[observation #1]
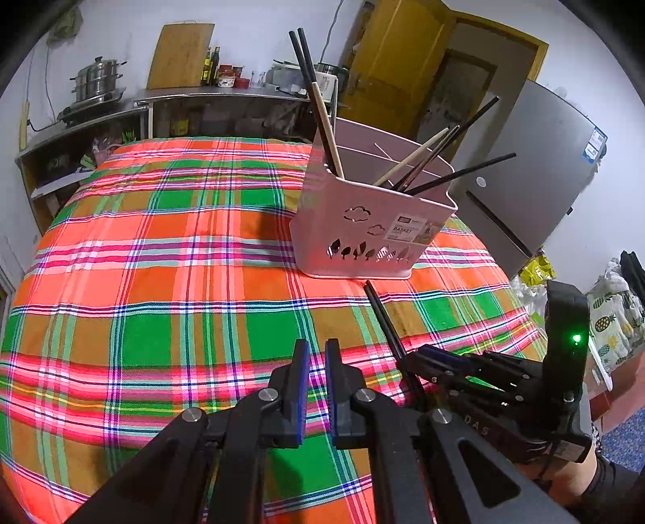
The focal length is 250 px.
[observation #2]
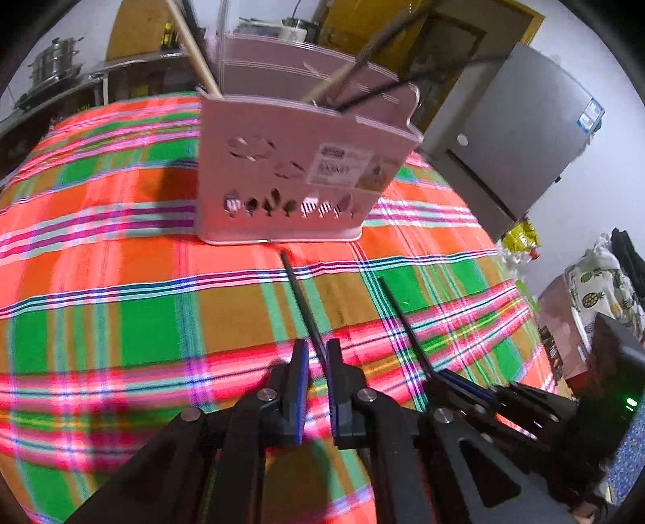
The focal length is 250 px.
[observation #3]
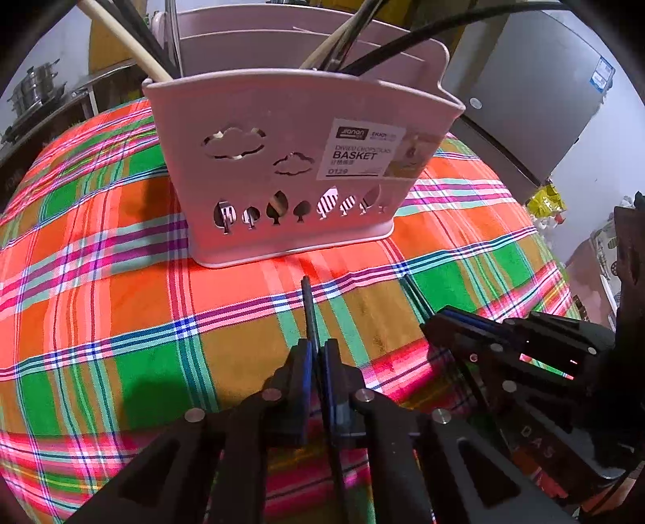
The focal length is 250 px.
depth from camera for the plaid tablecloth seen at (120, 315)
0.110 meters
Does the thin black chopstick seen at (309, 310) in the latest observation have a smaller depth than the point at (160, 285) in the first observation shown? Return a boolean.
true
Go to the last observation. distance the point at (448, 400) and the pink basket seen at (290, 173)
0.156 meters
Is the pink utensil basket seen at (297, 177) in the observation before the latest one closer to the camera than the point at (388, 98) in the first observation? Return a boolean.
true
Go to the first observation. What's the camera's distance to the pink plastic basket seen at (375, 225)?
0.222 meters
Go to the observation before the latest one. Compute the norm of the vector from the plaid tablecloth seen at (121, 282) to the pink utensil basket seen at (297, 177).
0.139 meters
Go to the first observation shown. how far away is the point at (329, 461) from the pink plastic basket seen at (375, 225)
0.203 meters
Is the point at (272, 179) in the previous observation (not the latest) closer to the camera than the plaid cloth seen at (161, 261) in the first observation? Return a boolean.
true
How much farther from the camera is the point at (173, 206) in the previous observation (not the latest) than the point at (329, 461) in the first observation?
0.031 meters
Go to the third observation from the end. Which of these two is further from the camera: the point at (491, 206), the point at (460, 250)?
the point at (491, 206)
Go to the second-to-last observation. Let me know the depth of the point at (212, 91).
0.086 meters
